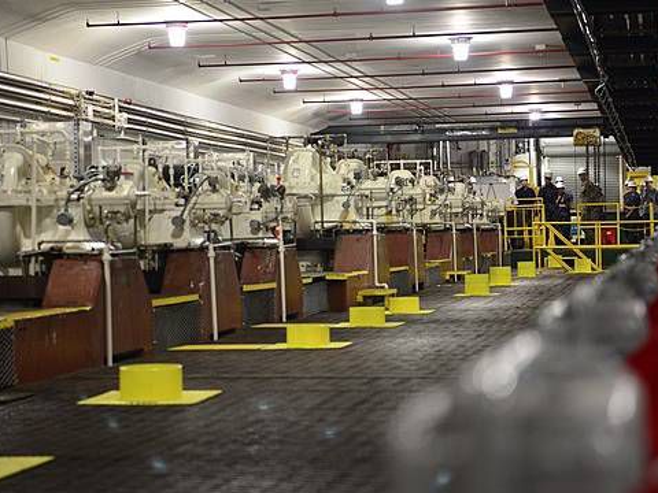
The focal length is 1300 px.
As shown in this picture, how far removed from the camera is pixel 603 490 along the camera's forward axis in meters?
1.08

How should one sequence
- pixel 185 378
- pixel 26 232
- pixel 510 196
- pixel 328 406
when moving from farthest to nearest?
pixel 510 196
pixel 26 232
pixel 185 378
pixel 328 406

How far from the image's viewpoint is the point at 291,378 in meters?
7.72

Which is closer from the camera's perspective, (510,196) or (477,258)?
(477,258)

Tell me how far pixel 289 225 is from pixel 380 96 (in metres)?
10.8

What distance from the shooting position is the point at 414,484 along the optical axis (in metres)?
1.20

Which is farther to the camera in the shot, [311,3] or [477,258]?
[477,258]

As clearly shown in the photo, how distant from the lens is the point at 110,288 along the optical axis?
9.29 meters

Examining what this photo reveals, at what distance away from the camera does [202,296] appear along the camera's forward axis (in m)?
11.1

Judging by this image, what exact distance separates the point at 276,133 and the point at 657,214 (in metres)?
7.92

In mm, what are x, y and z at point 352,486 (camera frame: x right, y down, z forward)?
(81, 809, 4387)

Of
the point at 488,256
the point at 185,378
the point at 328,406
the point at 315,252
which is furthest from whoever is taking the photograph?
the point at 488,256

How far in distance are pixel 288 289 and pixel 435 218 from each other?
332 inches

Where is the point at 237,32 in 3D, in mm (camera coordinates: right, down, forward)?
(-1277, -3006, 18257)

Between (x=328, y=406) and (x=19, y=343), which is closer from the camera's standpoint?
(x=328, y=406)

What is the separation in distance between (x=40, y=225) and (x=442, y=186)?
12372 mm

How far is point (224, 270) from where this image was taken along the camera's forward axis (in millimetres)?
11572

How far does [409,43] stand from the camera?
64.8ft

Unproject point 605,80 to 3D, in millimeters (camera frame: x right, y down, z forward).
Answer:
(3211, -1936, 15180)

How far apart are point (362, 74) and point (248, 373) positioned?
50.1 ft

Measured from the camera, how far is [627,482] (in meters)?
1.13

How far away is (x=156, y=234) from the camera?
36.5ft

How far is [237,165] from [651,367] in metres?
11.5
